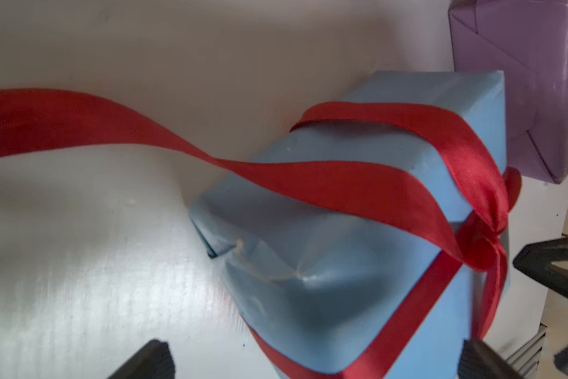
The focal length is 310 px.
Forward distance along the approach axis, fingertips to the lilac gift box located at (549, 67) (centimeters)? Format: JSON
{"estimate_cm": 14.8}

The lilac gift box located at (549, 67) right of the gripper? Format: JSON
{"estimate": true}

